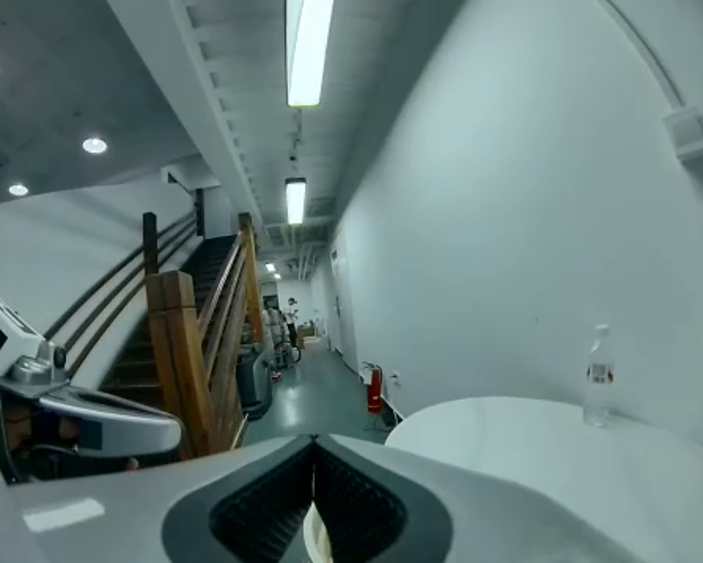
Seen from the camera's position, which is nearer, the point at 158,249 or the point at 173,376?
the point at 173,376

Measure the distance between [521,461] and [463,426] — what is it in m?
0.176

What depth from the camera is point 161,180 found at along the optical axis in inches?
176.28

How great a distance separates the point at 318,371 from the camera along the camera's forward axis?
3393 millimetres

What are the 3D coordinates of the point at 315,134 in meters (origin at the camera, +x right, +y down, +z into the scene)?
(-0.286, -1.317, 1.981)

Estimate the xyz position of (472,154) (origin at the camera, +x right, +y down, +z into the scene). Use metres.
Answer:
(0.475, -0.499, 0.864)

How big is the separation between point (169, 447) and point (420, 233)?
1377mm

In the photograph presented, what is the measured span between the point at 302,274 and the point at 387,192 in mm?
3634

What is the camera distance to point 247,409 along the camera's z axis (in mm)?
1885

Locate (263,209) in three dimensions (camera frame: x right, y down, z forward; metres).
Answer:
(-1.258, -1.079, 3.316)

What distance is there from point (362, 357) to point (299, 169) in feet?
7.427

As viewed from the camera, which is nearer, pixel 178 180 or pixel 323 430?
pixel 323 430

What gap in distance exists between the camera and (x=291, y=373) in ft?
11.180

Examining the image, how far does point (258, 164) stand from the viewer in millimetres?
2235

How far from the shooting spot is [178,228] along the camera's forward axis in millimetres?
3494

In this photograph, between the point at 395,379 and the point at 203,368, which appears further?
the point at 395,379

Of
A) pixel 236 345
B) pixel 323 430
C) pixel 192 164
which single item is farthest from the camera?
pixel 192 164

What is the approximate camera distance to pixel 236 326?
205.3cm

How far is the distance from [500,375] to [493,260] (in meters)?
0.426

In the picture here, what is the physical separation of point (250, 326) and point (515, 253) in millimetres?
2720

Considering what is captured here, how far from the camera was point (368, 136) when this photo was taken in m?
1.857

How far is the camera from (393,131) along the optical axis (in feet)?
4.745

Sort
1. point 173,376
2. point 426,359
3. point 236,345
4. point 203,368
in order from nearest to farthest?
point 173,376, point 203,368, point 426,359, point 236,345
